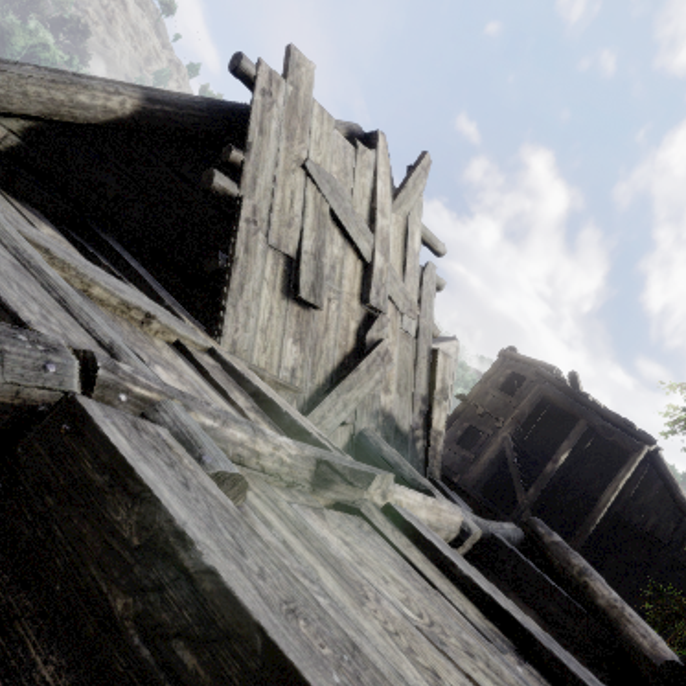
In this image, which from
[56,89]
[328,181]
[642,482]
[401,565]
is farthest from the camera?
[642,482]

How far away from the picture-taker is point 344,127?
817 centimetres

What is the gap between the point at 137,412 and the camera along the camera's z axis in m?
2.20

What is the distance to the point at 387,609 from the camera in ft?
7.50

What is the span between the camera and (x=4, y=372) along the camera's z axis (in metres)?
1.83

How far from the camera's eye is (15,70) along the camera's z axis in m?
5.68

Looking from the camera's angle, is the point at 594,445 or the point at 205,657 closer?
the point at 205,657

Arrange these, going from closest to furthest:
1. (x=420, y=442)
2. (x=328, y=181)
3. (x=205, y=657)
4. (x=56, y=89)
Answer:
(x=205, y=657)
(x=56, y=89)
(x=328, y=181)
(x=420, y=442)

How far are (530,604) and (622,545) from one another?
16.8 meters

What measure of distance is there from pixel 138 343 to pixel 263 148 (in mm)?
3142

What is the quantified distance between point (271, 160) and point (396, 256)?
2.28 m

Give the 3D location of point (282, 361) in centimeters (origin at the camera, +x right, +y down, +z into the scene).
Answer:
(-58, 21, 612)

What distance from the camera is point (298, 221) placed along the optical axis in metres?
6.60

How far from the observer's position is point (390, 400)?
7437 mm

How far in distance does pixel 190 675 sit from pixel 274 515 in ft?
3.66

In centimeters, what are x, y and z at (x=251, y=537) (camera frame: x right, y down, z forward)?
(-27, 58, 175)

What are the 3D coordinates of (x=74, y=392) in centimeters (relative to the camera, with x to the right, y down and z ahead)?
(-76, 15, 181)

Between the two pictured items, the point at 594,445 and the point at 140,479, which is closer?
the point at 140,479

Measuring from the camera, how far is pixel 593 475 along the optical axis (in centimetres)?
2215

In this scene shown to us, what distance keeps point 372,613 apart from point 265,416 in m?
2.48

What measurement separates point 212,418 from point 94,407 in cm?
78

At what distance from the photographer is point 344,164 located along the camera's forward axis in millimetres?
7547

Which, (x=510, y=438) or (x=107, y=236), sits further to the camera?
(x=510, y=438)
